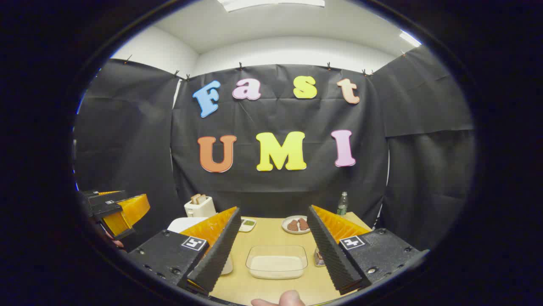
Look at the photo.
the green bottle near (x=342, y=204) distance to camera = 0.711 m
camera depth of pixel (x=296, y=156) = 0.967 m
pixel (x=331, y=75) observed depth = 1.010 m
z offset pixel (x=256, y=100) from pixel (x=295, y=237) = 0.384 m
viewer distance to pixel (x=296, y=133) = 0.984 m
